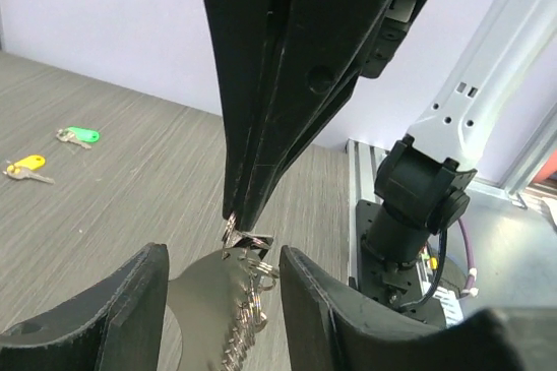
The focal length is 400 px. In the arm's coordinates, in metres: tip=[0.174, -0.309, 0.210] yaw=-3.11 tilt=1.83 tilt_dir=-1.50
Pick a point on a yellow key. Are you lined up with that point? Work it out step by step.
Yellow key: at (34, 162)
Going straight down, the gripper lands at: (223, 254)
Error right in the picture ≈ -0.208 m
Error up in the picture ≈ 0.322 m
Picture right, in the arm's axes = (cos(yaw), sin(yaw)) = (cos(-3.11), sin(-3.11)) = (-1.000, -0.032)
Picture up, in the arm's axes = (-sin(yaw), cos(yaw)) = (0.032, -1.000)
Move = error right · picture right + error up · picture up = -0.208 · (-1.000, -0.032) + 0.322 · (0.032, -1.000) = (0.218, -0.315) m
Target = tip + move = (0.174, -0.309) + (0.218, -0.315) = (0.392, -0.624) m
Length of the move = √(0.218² + (-0.315)²) = 0.383 m
Lined up (within 0.02 m)? 0.383 ≥ 0.02, so no
